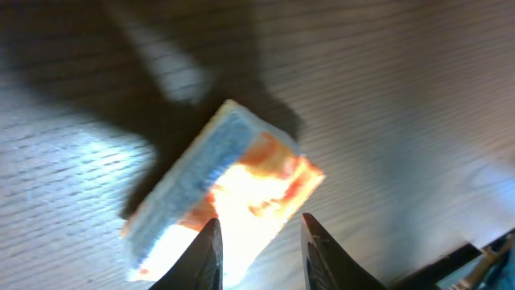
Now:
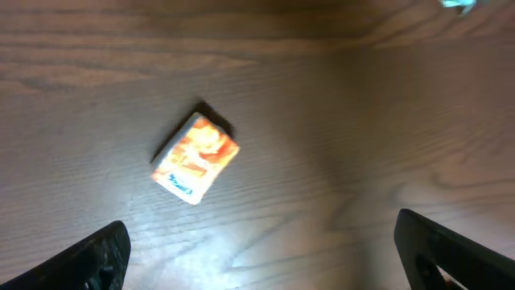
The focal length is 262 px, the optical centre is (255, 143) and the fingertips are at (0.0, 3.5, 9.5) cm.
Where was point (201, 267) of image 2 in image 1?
out of view
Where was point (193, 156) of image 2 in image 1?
[235, 218]
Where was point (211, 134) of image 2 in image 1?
[278, 166]
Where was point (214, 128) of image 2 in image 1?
[286, 151]
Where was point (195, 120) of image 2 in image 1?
[240, 136]
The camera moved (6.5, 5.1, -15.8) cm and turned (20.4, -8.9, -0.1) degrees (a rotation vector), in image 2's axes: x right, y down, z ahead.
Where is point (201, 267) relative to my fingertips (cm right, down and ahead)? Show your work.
Same point in image 1: out of view, so can't triangulate
Depth by eye ≈ 30.0 cm
Right of the camera = (x - centre x) × depth / focal length = (201 - 255) × 30.0 / 262 = -6.2 cm
Down from the camera = (y - centre y) × depth / focal length = (267 - 143) × 30.0 / 262 = 14.2 cm
From the fingertips = (right, down, depth) - fingertips = (-6.2, 14.2, 30.0) - (0.0, 3.5, 9.5) = (-6.2, 10.7, 20.5) cm
Is that point where the fingertips would close? no
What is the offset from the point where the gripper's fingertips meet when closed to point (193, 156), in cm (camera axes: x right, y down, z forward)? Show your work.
Same point in image 1: (235, 218)
Lens distortion: small
Corrected for the turn = (235, 218) rotated by (-20.4, 8.9, 0.1) degrees = (276, 336)
Shift in y = 336 - 156 = 180 px
Pixels from centre = 336 - 143 = 193 px
Depth = (focal length × move down - pixels from centre × move ahead) / shift = (262 × 5.1 - 193 × (-15.8)) / 180 = (1336.2 - (-3049.4)) / 180 = 4385.6 / 180 = 24.4 cm
Right of the camera = (x - centre x) × depth / focal length = (193 - 255) × 24.4 / 262 = -5.8 cm
Down from the camera = (y - centre y) × depth / focal length = (156 - 143) × 24.4 / 262 = 1.2 cm
From the fingertips = (right, down, depth) - fingertips = (-5.8, 1.2, 24.4) - (0.0, 3.5, 9.5) = (-5.8, -2.3, 14.9) cm
Is that point where the fingertips would close? no
